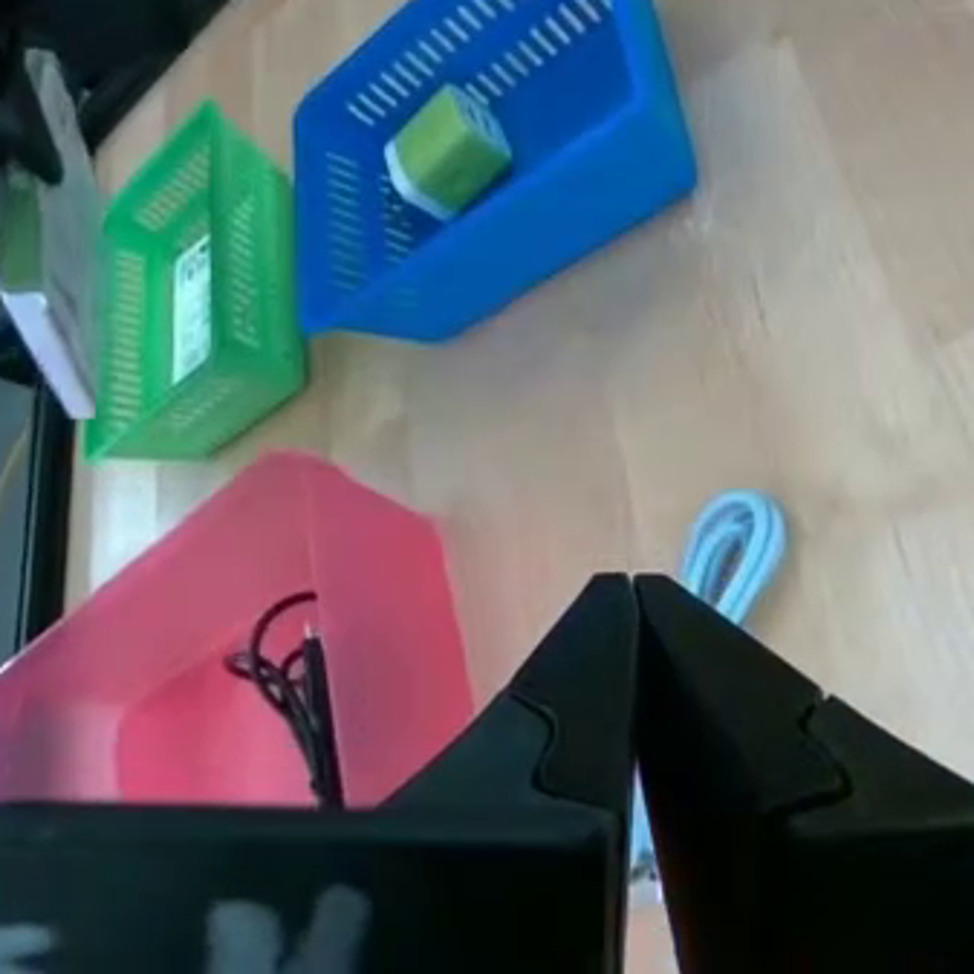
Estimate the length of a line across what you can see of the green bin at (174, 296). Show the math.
True size ≈ 16.6 cm
Edge pixels: (195, 114), (195, 458)
Apparent size = 458 − 114 = 344 px
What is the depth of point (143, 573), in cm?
36.3
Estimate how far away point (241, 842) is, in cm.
3.5
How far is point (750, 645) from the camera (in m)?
0.086
